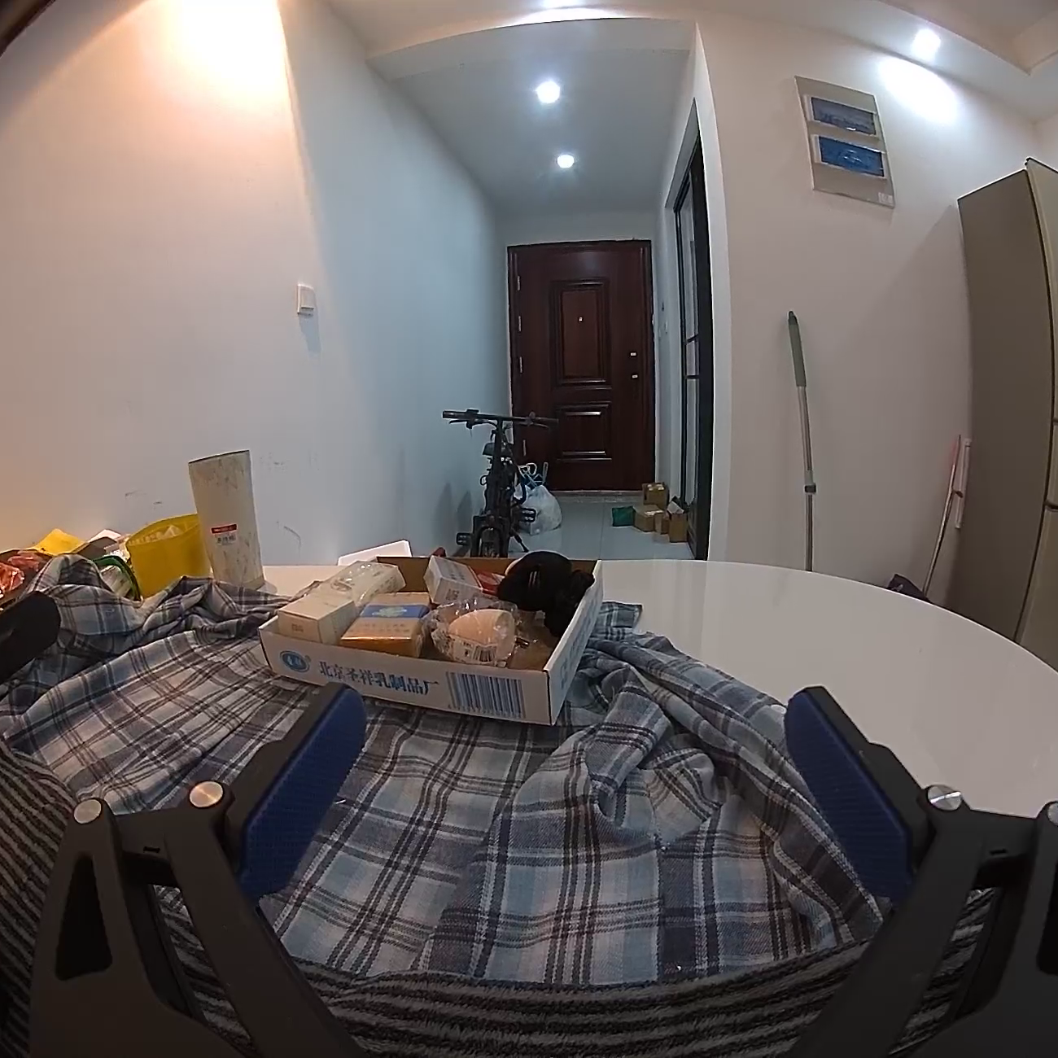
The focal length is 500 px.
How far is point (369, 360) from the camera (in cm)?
169.2
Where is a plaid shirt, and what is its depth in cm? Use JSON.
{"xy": [652, 842], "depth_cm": 20.0}
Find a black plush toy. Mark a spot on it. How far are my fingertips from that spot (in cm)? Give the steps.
Where the fingertips would meet: at (575, 682), depth ≈ 12.9 cm
Black plush toy: at (543, 578), depth ≈ 38.3 cm
Forward = object depth − fingertip depth = 38.3 − 12.9 = 25.4 cm
Right of the fingertips ≈ -2.2 cm
Down from the fingertips ≈ -1.0 cm
Straight-line distance = √(forward² + right² + down²) = √(25.4² + (-2.2)² + (-1.0)²) = 25.5 cm
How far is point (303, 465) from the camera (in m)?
1.33
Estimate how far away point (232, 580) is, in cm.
50.4
